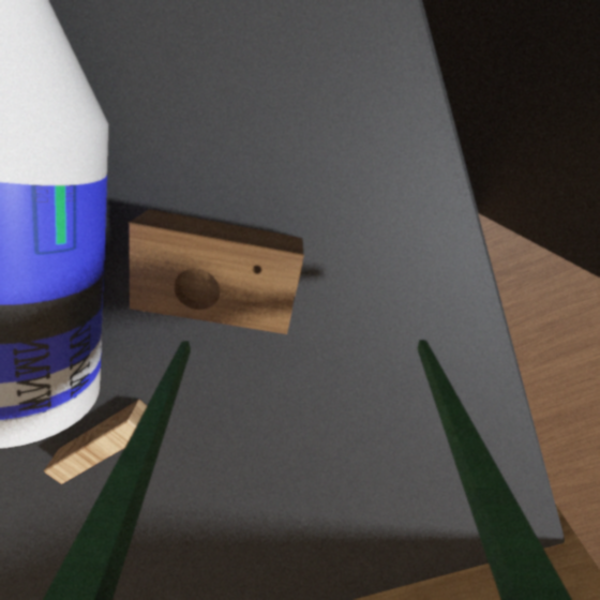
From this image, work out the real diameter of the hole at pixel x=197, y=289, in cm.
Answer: 2.1
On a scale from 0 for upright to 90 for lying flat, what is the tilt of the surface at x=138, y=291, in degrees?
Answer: 90
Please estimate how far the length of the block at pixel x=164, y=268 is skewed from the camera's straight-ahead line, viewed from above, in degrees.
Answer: 77
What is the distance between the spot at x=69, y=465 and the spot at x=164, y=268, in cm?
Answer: 15.5
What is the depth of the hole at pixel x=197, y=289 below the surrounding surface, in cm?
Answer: 0.8
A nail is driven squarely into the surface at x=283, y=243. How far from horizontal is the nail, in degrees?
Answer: 0
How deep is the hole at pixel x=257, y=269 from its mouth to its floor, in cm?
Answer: 0.5
